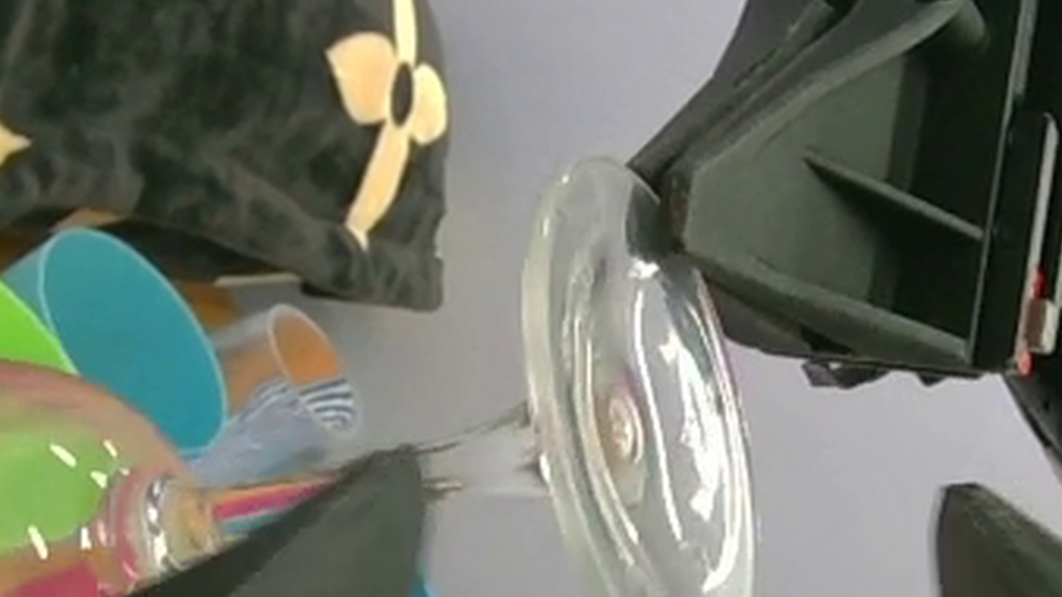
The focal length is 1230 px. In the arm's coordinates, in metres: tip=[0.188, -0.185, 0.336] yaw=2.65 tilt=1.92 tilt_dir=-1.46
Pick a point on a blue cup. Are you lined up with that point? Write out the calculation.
Blue cup: at (136, 340)
Spot straight below the gripper: (610, 534)
Gap right in the image: about -0.074 m
Gap up in the image: about 0.265 m
Image right, in the arm's axes = (cos(yaw), sin(yaw)) = (cos(2.65), sin(2.65)) = (-0.882, 0.472)
Image up, in the arm's axes = (-sin(yaw), cos(yaw)) = (-0.472, -0.882)
Move = gap right * image right + gap up * image up = -0.074 * (-0.882, 0.472) + 0.265 * (-0.472, -0.882) = (-0.060, -0.269) m
New position = tip + move = (0.188, -0.185) + (-0.060, -0.269) = (0.128, -0.454) m
Distance to move = sqrt((-0.060)^2 + (-0.269)^2) = 0.276 m
Lined up (within 0.02 m)? 0.276 >= 0.02, so no
